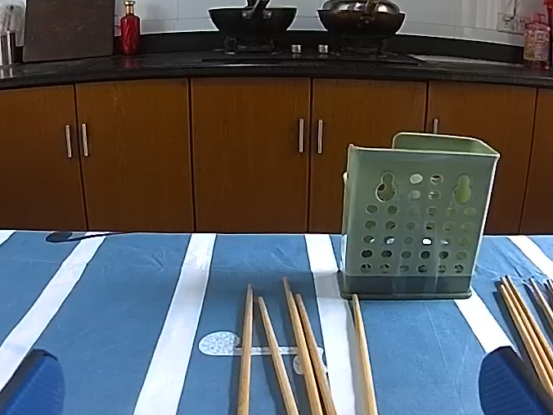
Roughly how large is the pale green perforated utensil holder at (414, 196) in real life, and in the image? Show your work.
Real size ≈ 15.1 cm
Edge pixels: (414, 298), (423, 134)
Size in pixels = √((423 - 414)² + (298 - 134)²) = 164 px
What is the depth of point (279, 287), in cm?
46.4
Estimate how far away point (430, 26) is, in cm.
193.3
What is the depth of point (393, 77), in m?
1.475
